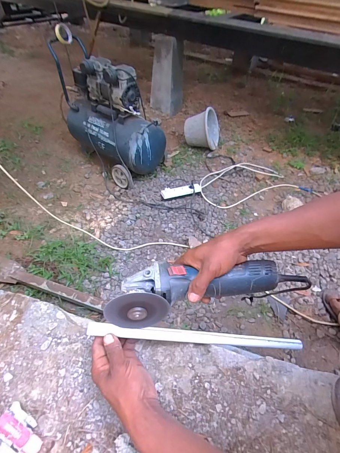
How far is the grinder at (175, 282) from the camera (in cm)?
41.2
